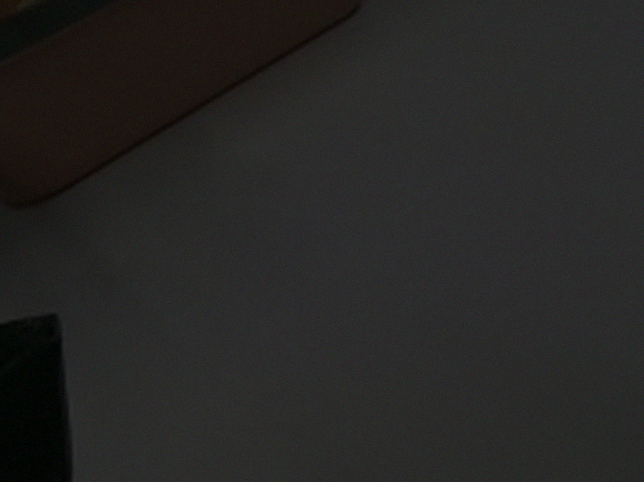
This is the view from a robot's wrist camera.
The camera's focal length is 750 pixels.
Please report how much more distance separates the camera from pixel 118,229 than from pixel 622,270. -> Estimated 0.110 m.
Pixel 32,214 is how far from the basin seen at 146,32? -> Roughly 0.109 m in a straight line.
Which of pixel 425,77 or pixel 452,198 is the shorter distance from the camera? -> That's pixel 452,198.
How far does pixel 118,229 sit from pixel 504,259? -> About 0.185 m.
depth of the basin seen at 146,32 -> It's 0.387 m away.
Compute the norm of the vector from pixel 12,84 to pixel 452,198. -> Around 0.211 m, point to point.
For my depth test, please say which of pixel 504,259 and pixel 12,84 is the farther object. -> Pixel 12,84, I'd say.
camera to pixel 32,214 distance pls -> Roughly 0.390 m from the viewpoint.
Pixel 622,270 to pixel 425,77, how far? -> About 0.170 m apart.
